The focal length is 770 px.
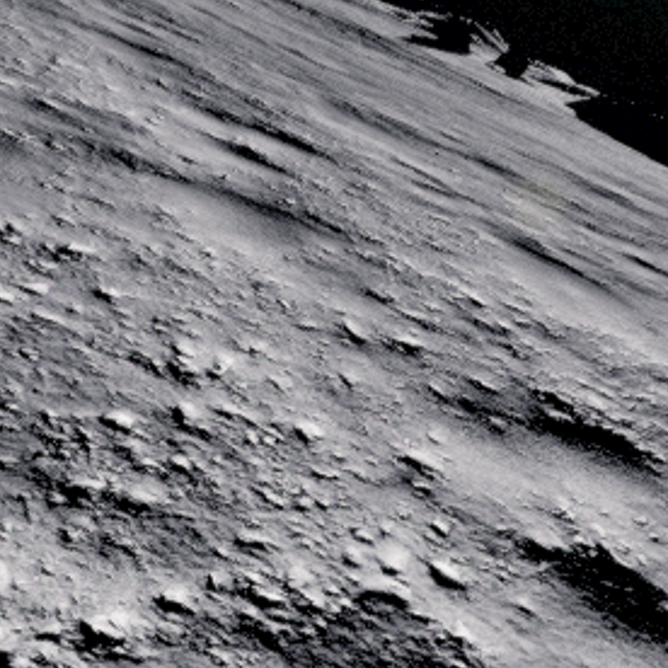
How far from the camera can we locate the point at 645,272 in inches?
272

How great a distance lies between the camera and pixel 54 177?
370 cm

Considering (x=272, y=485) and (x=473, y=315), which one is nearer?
(x=272, y=485)

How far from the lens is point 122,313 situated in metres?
2.73

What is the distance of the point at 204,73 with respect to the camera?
7.80 m

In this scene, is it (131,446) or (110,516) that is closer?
(110,516)

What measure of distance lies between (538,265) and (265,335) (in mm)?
3253

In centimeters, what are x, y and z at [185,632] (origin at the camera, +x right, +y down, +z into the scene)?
(-28, 59, 158)

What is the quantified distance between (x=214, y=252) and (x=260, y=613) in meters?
2.11

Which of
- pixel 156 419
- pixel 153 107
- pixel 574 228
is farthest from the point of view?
pixel 574 228

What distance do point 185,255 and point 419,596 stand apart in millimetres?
1972

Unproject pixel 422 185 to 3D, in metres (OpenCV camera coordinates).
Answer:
(0.81, -1.30, 6.78)

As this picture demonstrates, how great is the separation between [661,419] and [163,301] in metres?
2.32

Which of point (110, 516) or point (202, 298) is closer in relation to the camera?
point (110, 516)

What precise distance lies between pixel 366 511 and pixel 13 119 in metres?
3.12

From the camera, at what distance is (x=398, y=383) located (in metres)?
2.93

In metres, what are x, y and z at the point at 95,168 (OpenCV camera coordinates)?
(-1.10, -0.79, 4.02)

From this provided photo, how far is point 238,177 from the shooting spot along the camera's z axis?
15.8 feet

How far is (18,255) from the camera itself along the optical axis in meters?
2.87

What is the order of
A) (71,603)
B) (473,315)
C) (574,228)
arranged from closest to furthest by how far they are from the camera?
1. (71,603)
2. (473,315)
3. (574,228)

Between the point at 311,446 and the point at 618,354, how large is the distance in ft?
8.47

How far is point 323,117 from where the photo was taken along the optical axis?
813 cm

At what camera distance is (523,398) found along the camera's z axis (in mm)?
3209
